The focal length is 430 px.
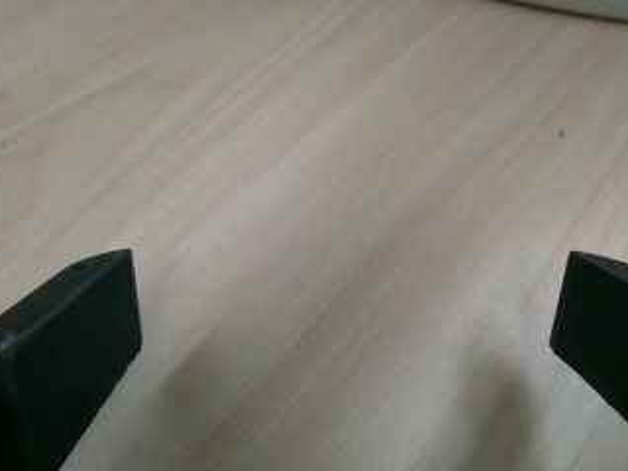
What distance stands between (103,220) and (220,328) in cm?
5.2

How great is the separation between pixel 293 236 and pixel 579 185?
93mm

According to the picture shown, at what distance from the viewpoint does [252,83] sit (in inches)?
6.20

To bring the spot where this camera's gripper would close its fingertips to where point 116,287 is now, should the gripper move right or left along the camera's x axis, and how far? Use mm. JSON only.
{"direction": "left", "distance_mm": 45}

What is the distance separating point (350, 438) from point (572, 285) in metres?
0.059

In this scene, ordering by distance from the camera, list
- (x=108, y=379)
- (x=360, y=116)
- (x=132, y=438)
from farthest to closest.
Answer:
1. (x=360, y=116)
2. (x=132, y=438)
3. (x=108, y=379)

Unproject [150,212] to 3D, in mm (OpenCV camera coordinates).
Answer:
(-51, -7, 131)

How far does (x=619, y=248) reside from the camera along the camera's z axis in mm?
125

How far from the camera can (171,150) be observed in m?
0.142

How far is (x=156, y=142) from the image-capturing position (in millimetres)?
144

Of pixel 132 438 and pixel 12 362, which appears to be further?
pixel 132 438

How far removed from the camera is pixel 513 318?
4.52 inches

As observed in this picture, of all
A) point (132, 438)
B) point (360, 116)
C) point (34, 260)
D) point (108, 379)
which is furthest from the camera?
point (360, 116)

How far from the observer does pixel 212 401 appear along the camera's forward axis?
105mm

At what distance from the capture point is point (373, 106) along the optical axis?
15.2cm

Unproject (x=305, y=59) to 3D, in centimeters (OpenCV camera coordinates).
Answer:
(-0.3, -6.7, 16.3)

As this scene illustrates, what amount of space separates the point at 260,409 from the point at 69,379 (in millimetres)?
50

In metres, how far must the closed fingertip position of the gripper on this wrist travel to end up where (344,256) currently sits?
0.010

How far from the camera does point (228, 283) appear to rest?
0.120 metres

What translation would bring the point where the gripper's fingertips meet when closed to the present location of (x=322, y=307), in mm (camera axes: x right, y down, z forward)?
(-6, 12, 3)

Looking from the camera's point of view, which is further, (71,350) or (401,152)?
(401,152)

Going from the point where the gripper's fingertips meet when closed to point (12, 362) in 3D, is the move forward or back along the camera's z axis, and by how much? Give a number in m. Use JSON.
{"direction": "back", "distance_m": 0.059}

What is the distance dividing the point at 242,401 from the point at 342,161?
0.079m

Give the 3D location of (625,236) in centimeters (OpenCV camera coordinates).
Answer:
(9.2, 0.0, 12.7)

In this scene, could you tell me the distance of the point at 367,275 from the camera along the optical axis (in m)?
0.121

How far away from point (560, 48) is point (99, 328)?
7.31 inches
